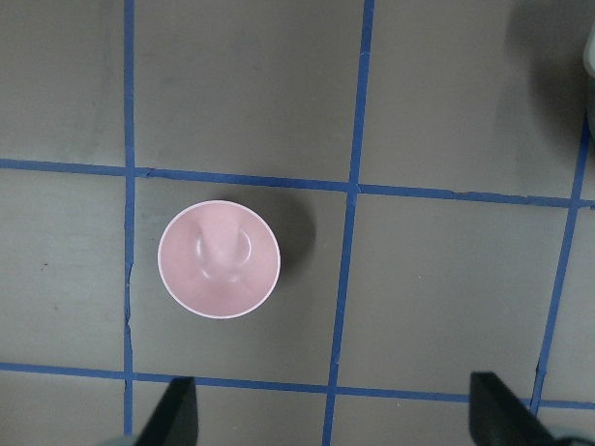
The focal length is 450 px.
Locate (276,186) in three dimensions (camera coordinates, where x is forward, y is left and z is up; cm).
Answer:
(47.6, 2.3, 3.9)

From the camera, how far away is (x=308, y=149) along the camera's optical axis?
0.467m

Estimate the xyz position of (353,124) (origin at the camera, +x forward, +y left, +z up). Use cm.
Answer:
(46.1, -5.7, 10.1)

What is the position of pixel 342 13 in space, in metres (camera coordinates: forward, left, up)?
(0.440, -0.043, 0.205)

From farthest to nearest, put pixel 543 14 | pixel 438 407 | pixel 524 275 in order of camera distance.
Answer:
1. pixel 438 407
2. pixel 524 275
3. pixel 543 14

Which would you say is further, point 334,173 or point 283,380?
point 283,380

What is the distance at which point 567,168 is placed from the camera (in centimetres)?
46.9

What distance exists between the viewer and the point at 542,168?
46.9cm

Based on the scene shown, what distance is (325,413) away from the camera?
1.733 ft

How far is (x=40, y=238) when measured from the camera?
0.487m

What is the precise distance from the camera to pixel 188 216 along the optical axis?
442 millimetres

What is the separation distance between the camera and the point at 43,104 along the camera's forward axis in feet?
1.504

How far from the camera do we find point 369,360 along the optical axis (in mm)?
514

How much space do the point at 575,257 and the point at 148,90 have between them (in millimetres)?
486

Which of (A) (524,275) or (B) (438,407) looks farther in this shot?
(B) (438,407)

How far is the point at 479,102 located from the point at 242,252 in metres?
0.290

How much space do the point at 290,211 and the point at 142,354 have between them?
0.239m

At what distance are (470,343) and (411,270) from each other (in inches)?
4.43

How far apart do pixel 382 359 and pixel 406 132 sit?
255 millimetres

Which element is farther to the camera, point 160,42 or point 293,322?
point 293,322

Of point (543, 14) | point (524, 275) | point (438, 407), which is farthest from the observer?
point (438, 407)

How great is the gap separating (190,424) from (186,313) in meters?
0.383

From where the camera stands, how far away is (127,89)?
455 millimetres
